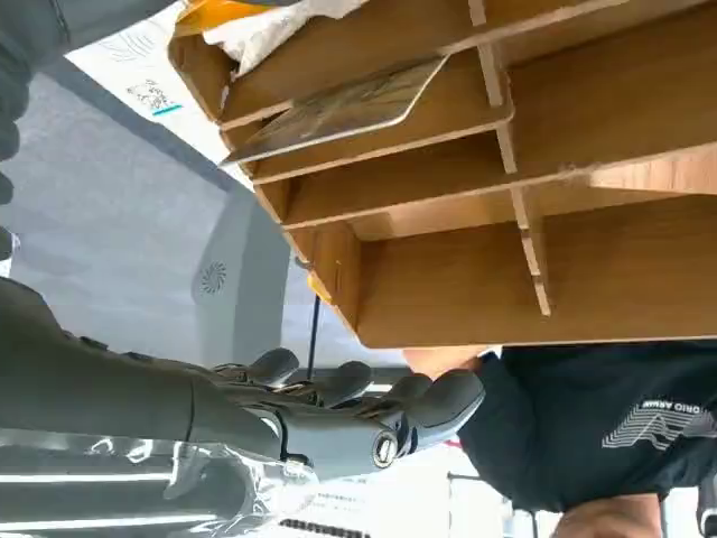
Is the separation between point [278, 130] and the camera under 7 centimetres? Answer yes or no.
no
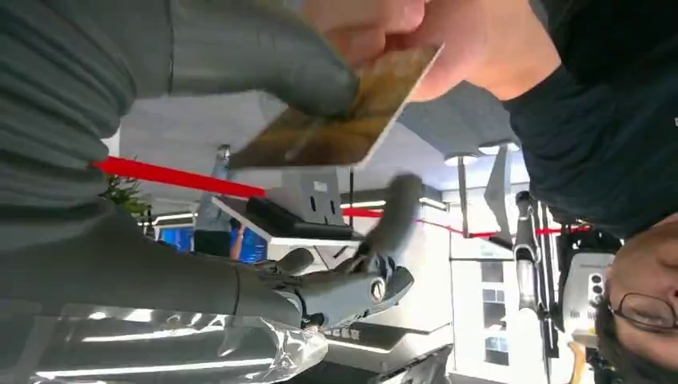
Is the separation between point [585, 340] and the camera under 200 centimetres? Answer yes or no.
yes
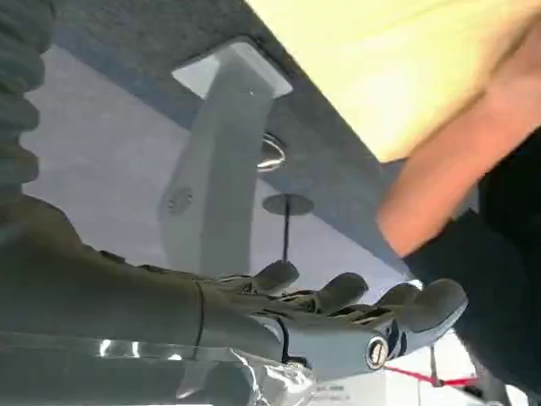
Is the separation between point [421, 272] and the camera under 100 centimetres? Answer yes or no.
yes
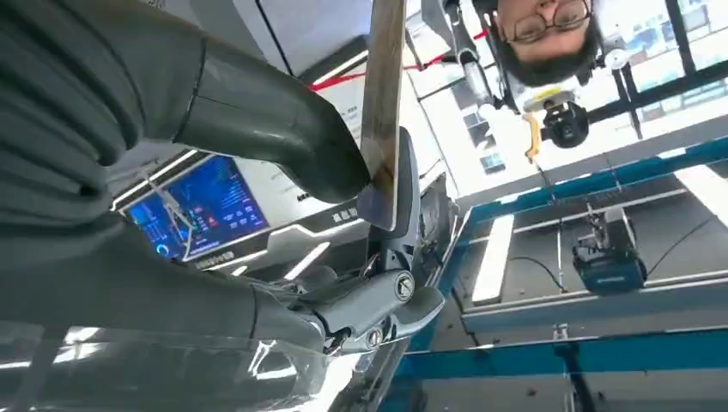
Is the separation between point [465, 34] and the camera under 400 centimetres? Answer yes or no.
yes
